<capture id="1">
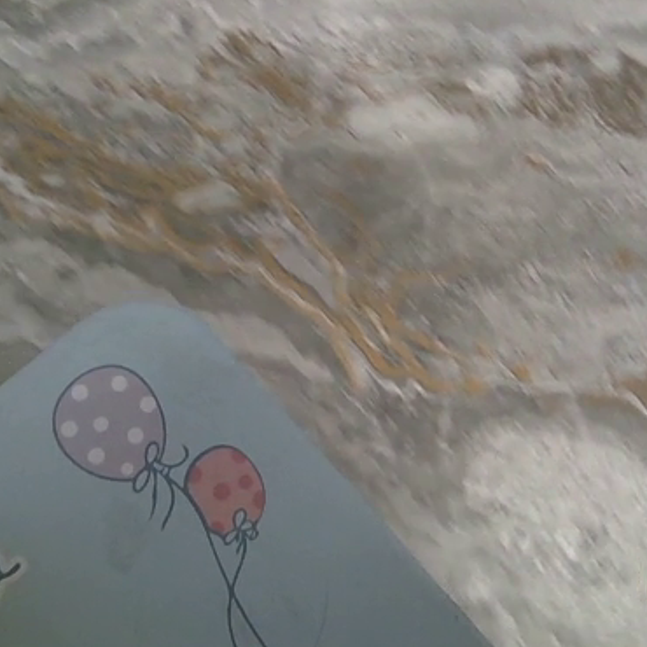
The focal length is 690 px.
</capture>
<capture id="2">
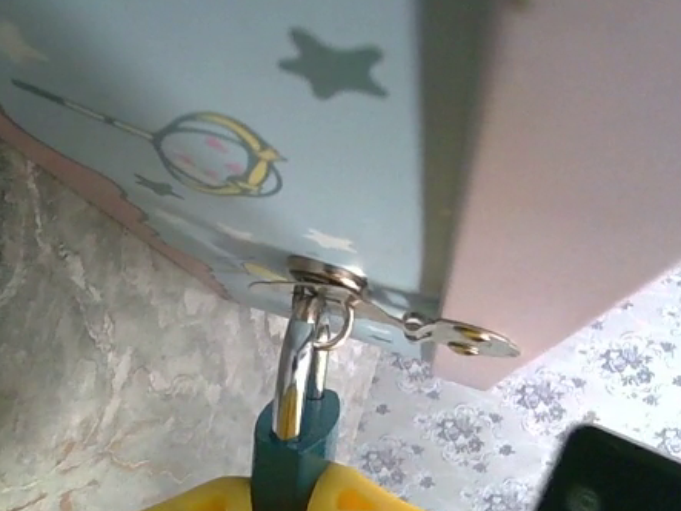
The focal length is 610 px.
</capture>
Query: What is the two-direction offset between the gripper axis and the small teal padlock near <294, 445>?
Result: 3 millimetres to the right, then 17 millimetres up
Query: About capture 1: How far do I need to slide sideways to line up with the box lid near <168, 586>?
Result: 19 millimetres to the left
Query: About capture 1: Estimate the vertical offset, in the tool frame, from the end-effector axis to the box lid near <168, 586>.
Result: 3 millimetres down
